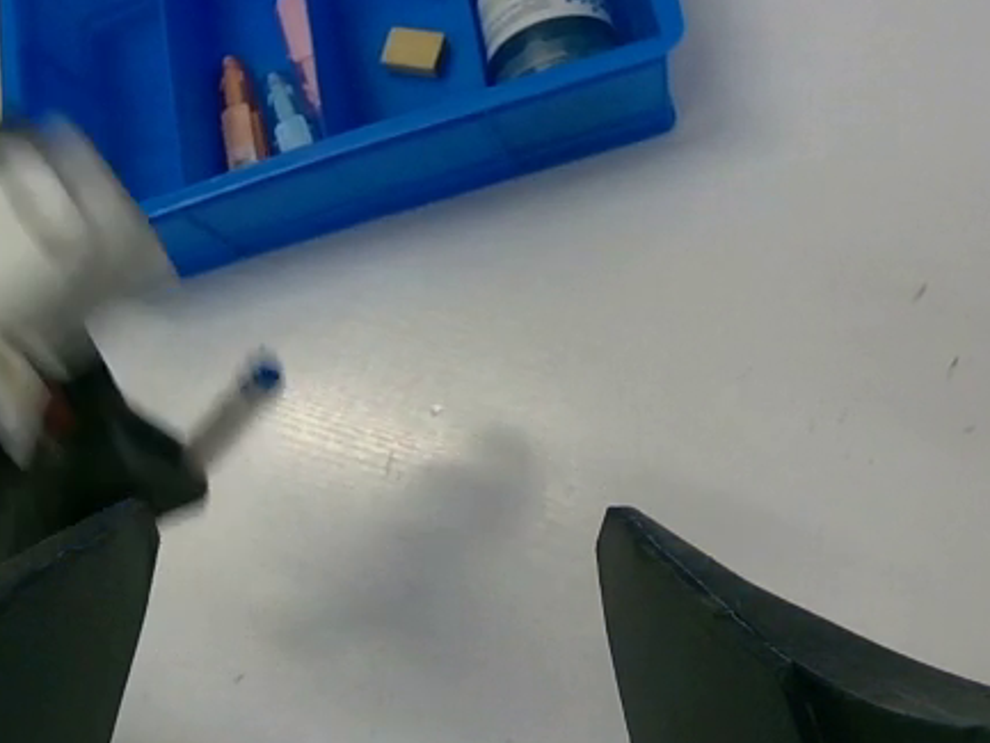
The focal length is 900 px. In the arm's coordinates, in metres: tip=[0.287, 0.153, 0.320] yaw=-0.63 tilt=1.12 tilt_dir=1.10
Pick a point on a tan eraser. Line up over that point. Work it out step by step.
Tan eraser: pixel (414, 51)
Spot straight below the gripper: (595, 585)
Gap right in the picture ≈ -0.082 m
Gap up in the picture ≈ 0.288 m
Picture right, in the arm's axes = (cos(yaw), sin(yaw)) = (cos(-0.63), sin(-0.63)) = (0.808, -0.589)
Picture up, in the arm's axes = (-sin(yaw), cos(yaw)) = (0.589, 0.808)
Move = gap right * picture right + gap up * picture up = -0.082 * (0.808, -0.589) + 0.288 * (0.589, 0.808) = (0.103, 0.281) m
Goal = tip + move = (0.287, 0.153) + (0.103, 0.281) = (0.390, 0.434) m
Distance to move = sqrt(0.103^2 + 0.281^2) = 0.299 m
Lined up to begin with (within 0.02 m)? 0.299 >= 0.02, so no
